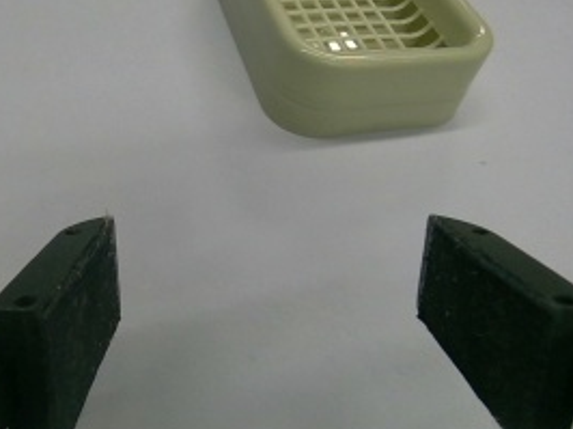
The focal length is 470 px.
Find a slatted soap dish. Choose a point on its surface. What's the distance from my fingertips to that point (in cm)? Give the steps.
Where the fingertips would meet: at (262, 251), depth ≈ 11.4 cm
Slatted soap dish: at (362, 39), depth ≈ 19.1 cm
Forward = object depth - fingertip depth = 19.1 - 11.4 = 7.7 cm
Right of the fingertips ≈ 4.8 cm
Down from the fingertips ≈ -8.1 cm
Straight-line distance = √(forward² + right² + down²) = √(7.7² + 4.8² + (-8.1)²) = 12.2 cm
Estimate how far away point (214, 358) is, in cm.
12.7
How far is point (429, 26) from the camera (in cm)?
19.4
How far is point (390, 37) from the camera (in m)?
0.19
